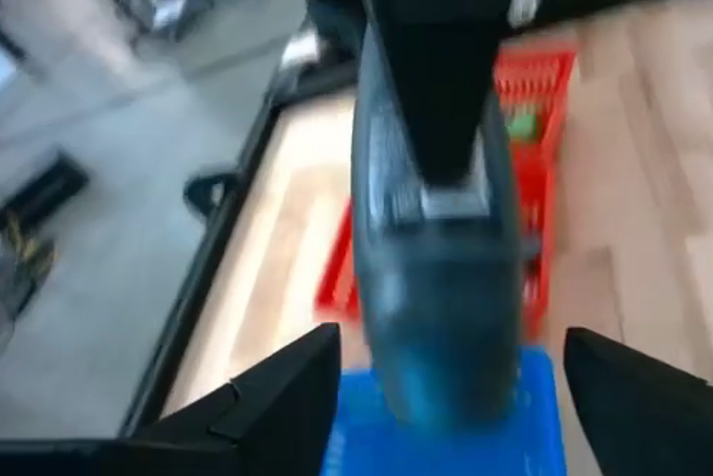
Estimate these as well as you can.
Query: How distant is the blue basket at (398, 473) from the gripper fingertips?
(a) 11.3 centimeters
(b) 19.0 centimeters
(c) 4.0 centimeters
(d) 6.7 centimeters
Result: (b) 19.0 centimeters
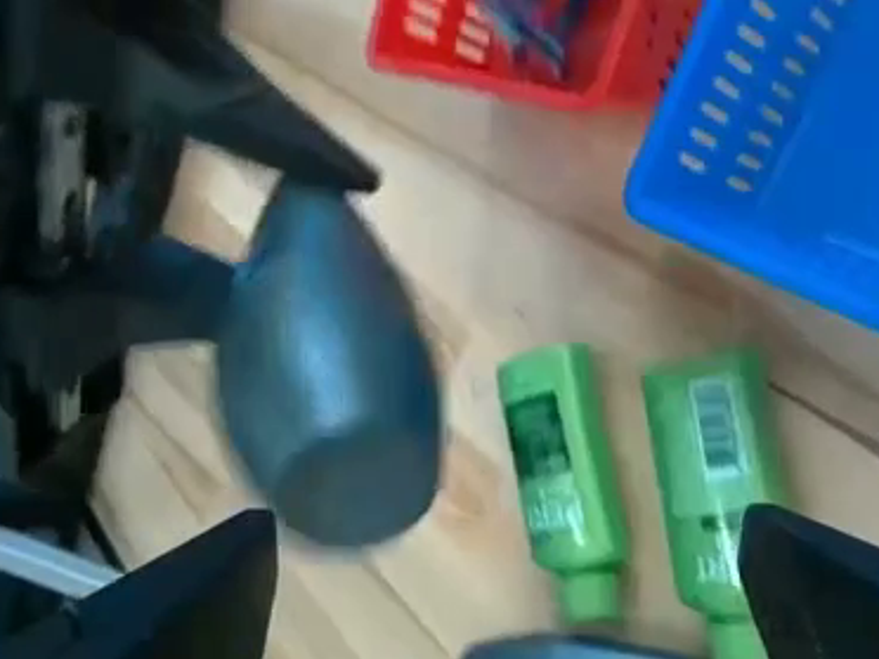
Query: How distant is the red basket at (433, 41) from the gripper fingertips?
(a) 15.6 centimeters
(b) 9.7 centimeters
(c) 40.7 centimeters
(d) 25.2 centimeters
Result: (d) 25.2 centimeters
